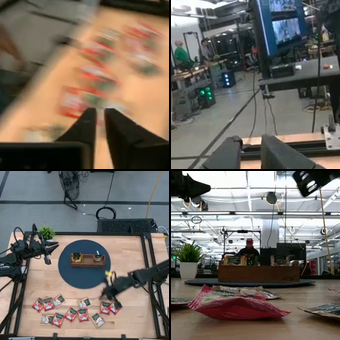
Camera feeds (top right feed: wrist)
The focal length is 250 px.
### How far does the camera sit from the monitor at <278, 17>?
1.34 meters or so.

### Which is the far one, the surface at <286, 43> or the surface at <210, 63>?
Farther: the surface at <210, 63>

### What's the 3D distance the surface at <198, 14> to the monitor at <278, 17>?
It's about 4.65 meters.

### I want to know how far the surface at <209, 77> is from the camera.
5.75 meters, roughly.

### How far are the surface at <209, 77> and the surface at <206, 66> from each other?
Around 0.39 meters.

### 2.9 meters: is the surface at <206, 66> farther than that from the camera? Answer yes or no.
yes

### I'd like to know which is nearer the camera: the surface at <310, 81> or the surface at <218, 51>.
The surface at <310, 81> is nearer.

### the depth at the surface at <198, 14>?
About 5.59 meters.

